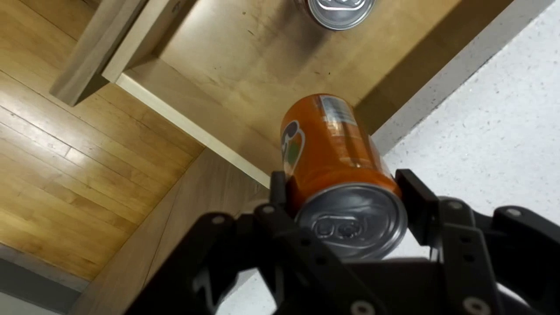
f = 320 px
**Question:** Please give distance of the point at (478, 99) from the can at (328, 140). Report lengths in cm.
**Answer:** 14.8

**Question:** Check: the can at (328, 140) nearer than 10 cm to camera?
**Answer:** no

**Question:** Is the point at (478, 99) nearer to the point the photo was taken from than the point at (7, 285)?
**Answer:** yes

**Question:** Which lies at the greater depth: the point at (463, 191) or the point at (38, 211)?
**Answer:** point at (38, 211)

